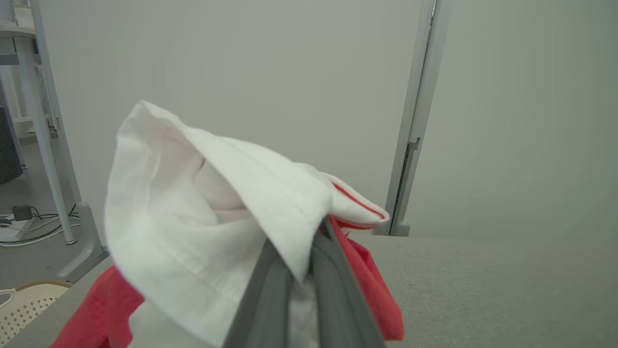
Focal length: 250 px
In camera coordinates, point column 120, row 101 has a depth of 26.6 inches.
From the viewpoint of this photo, point column 130, row 97 is 26.5 inches away.
From the viewpoint of this photo, point column 67, row 48 is 24.8 inches away.
